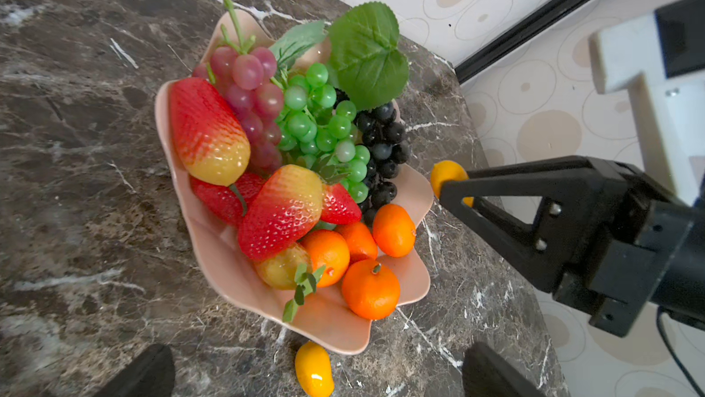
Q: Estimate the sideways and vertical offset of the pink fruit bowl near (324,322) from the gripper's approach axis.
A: 0.7cm to the right; 7.5cm down.
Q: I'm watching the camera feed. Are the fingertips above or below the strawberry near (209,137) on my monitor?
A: Below.
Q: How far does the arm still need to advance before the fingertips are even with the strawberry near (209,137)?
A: ~9.4cm.
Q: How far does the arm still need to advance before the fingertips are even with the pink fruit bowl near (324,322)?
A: ~8.1cm.
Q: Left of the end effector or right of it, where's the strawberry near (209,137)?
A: Left.
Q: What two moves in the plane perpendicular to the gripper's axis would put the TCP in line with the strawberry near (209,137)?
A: 5.5cm to the left; 4.0cm up.
